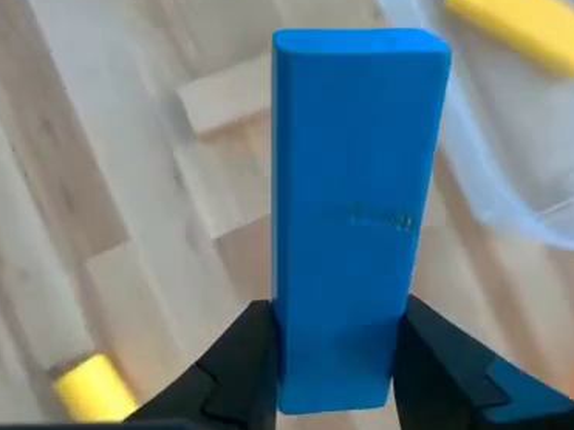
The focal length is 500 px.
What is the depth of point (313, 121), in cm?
7.4
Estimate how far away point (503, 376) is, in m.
0.069
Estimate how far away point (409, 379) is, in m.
0.077
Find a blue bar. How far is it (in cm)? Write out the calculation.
Pixel: (358, 209)
Edge pixels: (272, 221), (421, 222)
Size in pixels = √((421 − 272)² + (222 − 221)²) = 149 px
Actual size ≈ 2.5 cm
Depth = focal length × actual size / size in pixels = 500 × 2.5 / 149 = 8.4 cm
